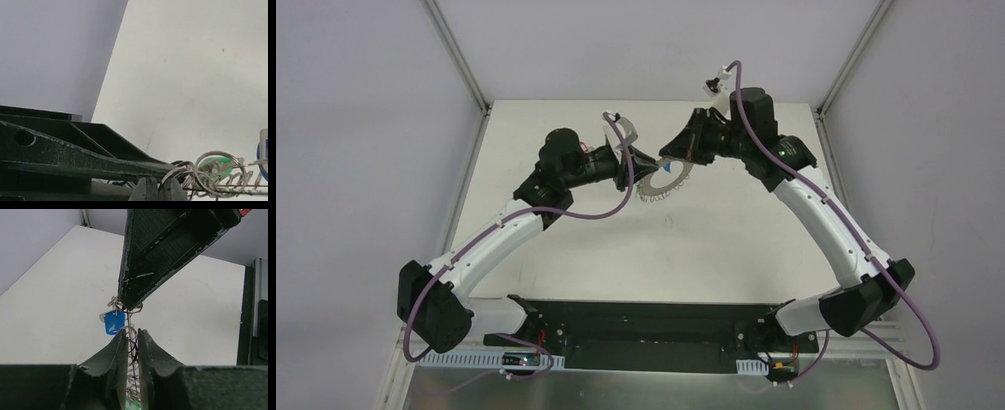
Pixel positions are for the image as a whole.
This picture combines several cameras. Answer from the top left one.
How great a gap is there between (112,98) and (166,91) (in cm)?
16.7

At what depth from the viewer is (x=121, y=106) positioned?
73.2cm

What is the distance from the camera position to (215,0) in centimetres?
57.1

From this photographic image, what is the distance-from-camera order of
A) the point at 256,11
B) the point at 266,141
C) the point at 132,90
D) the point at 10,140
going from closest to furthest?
the point at 10,140 → the point at 266,141 → the point at 256,11 → the point at 132,90

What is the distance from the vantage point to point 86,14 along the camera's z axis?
0.79 meters

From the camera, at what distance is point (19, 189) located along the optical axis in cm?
17.7

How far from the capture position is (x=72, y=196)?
18.0cm

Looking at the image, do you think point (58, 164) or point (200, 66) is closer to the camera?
point (58, 164)

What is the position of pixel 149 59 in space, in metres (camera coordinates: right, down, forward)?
(0.031, -0.076, 0.681)

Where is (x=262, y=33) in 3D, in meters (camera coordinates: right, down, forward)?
(0.181, -0.095, 0.494)

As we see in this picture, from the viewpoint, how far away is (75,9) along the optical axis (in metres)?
0.77

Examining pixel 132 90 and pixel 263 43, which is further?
pixel 132 90

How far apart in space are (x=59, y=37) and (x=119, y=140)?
1.939 feet

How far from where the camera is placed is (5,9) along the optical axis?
2.314ft

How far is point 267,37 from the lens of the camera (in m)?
0.49

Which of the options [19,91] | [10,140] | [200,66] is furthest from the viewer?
[19,91]

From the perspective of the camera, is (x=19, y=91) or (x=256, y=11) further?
(x=19, y=91)

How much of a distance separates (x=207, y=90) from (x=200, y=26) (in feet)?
0.36

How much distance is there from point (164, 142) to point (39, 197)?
17.97 inches

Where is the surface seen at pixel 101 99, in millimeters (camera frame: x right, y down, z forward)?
(-71, -2, 798)

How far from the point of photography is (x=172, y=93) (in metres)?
0.62

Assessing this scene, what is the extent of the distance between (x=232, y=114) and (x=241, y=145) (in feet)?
0.16

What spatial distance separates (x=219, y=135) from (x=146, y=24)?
11.24 inches
